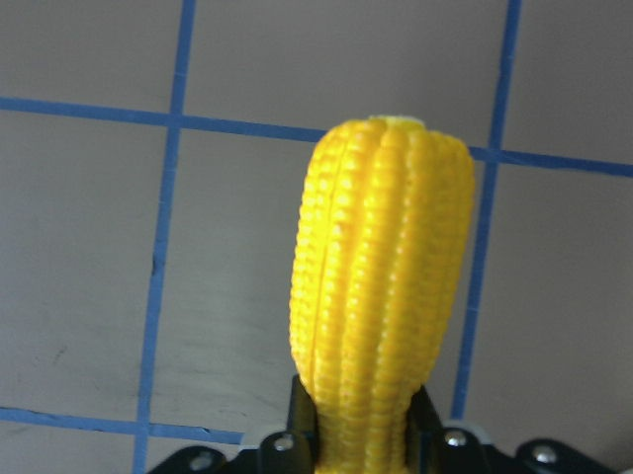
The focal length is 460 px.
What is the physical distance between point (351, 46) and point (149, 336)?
0.259 meters

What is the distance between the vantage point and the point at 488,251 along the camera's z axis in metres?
0.335

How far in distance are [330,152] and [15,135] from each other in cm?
30.7

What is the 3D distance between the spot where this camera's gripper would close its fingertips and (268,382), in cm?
19.6

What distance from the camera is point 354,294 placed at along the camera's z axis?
13.0cm

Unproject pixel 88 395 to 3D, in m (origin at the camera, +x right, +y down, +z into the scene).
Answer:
(-0.176, 0.121, 0.345)

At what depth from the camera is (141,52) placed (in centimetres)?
33.0

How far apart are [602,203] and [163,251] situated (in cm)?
32.3

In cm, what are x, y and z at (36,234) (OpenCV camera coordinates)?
(-21.1, -0.1, 33.9)

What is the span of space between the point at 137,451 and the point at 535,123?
0.383m

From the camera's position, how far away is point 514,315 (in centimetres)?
33.7

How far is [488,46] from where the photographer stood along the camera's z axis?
0.326 m

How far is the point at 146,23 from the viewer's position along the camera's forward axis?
0.329 metres

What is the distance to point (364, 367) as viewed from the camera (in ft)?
0.433

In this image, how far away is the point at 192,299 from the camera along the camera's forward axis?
340 mm

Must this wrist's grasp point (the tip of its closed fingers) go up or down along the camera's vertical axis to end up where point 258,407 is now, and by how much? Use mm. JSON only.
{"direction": "down", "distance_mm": 70}

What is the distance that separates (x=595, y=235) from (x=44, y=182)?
0.406 meters

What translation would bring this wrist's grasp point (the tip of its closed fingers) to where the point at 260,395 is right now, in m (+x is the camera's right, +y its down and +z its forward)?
(-0.057, 0.061, 0.182)

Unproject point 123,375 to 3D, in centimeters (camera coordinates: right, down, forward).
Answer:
(-14.9, 10.5, 34.4)

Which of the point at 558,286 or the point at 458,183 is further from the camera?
the point at 558,286

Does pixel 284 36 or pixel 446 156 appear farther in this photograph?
pixel 284 36

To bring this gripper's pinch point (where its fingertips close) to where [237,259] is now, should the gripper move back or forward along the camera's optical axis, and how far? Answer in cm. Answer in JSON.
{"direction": "forward", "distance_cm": 17.7}

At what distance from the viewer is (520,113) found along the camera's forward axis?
329 millimetres

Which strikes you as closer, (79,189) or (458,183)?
(458,183)

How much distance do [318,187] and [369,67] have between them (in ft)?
0.732
